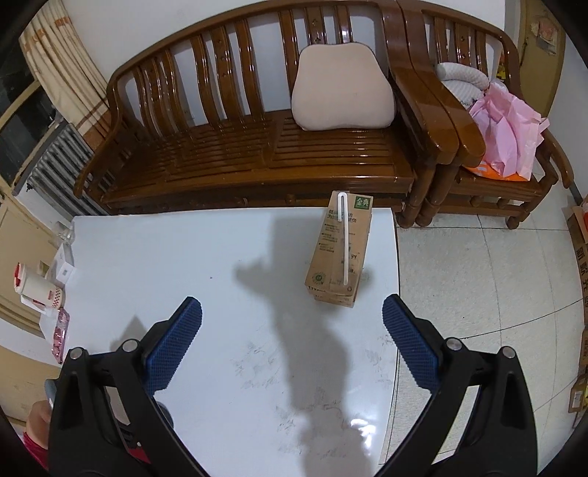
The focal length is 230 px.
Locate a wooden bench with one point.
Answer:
(238, 146)

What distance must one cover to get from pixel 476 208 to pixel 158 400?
1156mm

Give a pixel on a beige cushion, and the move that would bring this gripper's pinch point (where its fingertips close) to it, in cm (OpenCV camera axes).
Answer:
(342, 91), offset (18.2, -58.6, 59.1)

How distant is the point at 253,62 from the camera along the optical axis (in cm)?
82.0

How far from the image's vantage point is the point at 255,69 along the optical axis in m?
0.85

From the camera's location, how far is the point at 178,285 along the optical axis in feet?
1.15

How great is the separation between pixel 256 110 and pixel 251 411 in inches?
45.76

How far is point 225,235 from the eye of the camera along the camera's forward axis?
0.38m

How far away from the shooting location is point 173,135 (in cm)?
111.6

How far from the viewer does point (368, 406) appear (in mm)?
213

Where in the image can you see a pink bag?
(506, 139)

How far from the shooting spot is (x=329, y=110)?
0.76 meters

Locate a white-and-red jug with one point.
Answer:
(32,290)

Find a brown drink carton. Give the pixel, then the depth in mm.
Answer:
(340,253), 242 mm

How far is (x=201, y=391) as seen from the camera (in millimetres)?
253

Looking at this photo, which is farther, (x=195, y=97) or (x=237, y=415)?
(x=195, y=97)

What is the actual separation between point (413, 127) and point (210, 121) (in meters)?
0.99

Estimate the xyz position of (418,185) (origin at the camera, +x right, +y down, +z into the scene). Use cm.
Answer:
(41.1, -16.4, 65.6)

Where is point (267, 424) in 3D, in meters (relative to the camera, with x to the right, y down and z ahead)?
(-0.036, 0.251, 0.220)

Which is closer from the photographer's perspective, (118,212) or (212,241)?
(212,241)

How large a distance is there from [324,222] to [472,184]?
2.172 feet

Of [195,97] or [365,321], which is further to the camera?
[195,97]
